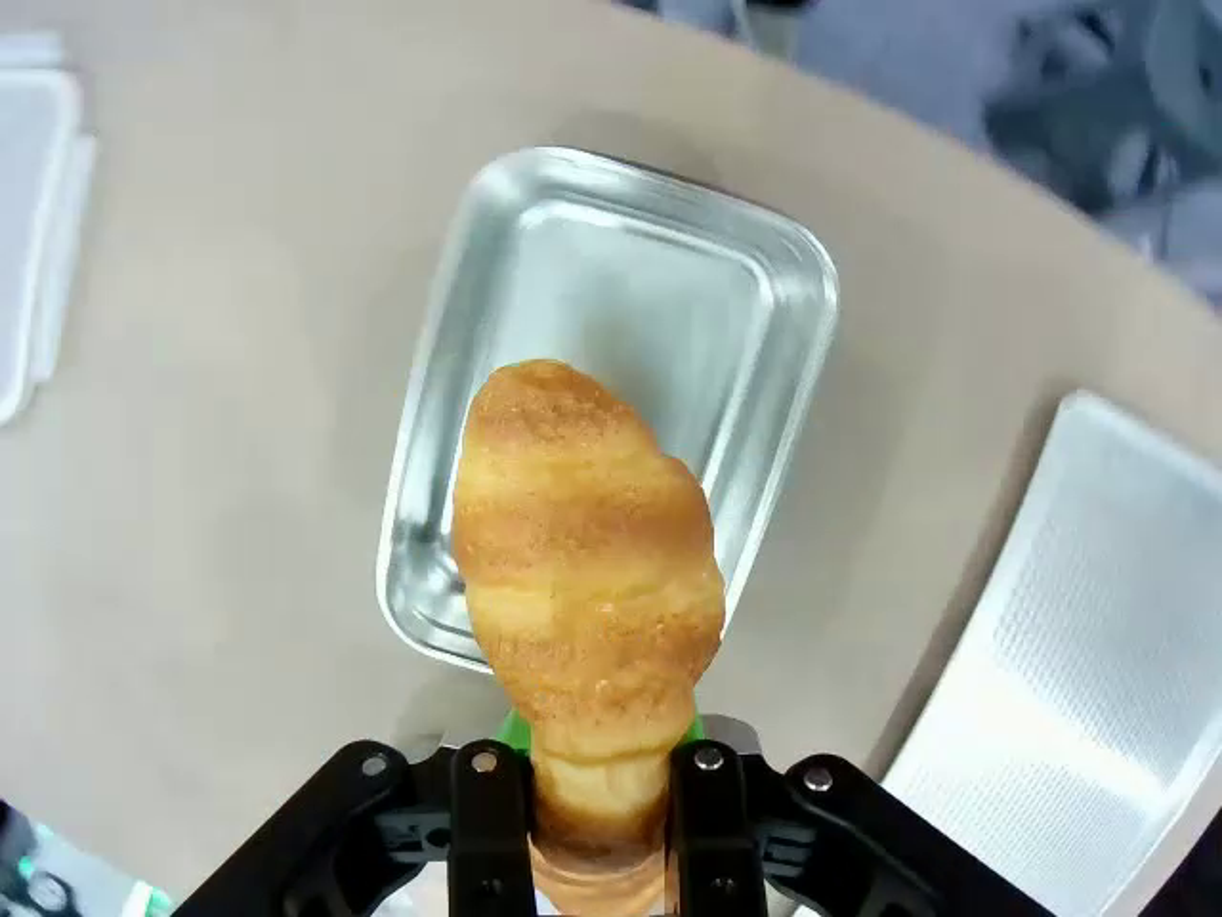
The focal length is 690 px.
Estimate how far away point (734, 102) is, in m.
0.247
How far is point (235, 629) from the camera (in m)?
0.309
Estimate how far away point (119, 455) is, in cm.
28.4
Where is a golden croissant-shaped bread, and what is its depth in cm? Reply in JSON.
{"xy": [585, 585], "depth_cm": 10.2}
